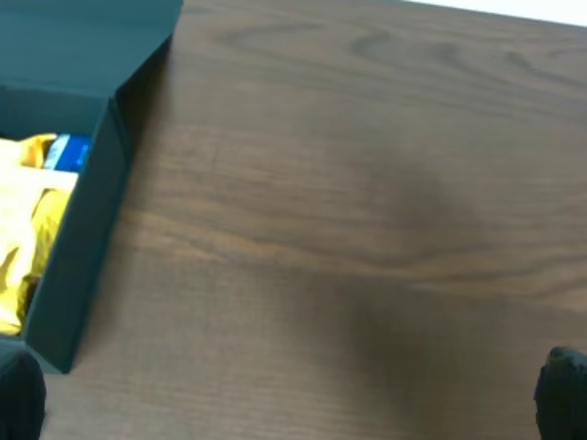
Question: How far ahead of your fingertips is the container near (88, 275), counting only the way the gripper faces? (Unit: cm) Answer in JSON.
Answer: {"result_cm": 24.2}

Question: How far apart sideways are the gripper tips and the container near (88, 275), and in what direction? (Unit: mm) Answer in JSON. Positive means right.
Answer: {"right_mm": -141}

